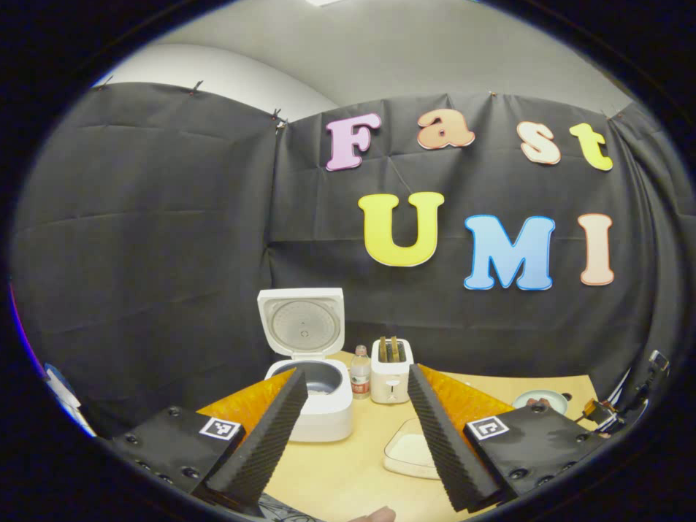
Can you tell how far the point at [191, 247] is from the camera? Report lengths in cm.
86.5 cm.
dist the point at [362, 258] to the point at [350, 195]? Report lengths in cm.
34.4 cm.
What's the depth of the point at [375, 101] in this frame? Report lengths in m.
0.994 m.
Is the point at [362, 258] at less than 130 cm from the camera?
Yes.
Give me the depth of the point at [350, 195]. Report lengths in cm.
106.4 cm.
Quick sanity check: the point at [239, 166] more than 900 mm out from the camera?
Yes.
